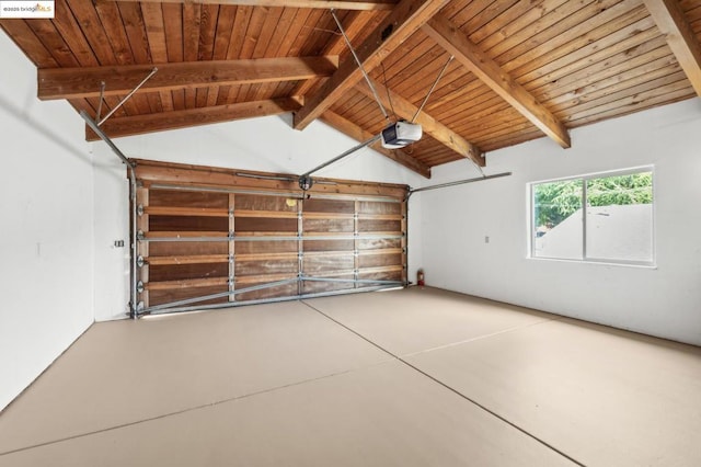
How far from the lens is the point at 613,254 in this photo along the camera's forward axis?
3.94 m

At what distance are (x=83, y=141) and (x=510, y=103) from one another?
5241 mm

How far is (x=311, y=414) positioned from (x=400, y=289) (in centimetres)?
453

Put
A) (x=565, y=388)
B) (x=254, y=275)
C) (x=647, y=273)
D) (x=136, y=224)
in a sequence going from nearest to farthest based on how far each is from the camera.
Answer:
(x=565, y=388) < (x=647, y=273) < (x=136, y=224) < (x=254, y=275)

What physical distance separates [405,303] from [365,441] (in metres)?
3.52

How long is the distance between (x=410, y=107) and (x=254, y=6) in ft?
8.96

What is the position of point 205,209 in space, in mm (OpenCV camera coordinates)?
(-2257, -366, 4727)

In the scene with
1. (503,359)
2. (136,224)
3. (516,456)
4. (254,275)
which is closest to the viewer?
(516,456)

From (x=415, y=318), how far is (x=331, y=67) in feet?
11.6

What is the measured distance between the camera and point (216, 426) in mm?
1884

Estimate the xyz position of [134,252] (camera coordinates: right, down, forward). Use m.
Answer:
(-3.01, 0.27, 4.23)

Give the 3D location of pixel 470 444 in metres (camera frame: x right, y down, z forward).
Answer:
(0.69, 1.21, 1.74)

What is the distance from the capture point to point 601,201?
4.04m

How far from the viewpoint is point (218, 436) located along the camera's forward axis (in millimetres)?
1794

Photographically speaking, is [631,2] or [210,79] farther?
[210,79]

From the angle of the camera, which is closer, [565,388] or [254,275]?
[565,388]

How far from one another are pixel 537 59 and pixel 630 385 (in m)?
3.23

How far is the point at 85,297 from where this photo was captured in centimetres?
373

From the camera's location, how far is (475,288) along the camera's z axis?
5680mm

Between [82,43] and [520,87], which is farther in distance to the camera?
[520,87]

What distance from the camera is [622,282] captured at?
377cm

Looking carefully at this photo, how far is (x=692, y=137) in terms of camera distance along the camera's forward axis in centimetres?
324

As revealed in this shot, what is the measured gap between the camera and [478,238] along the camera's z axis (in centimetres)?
561
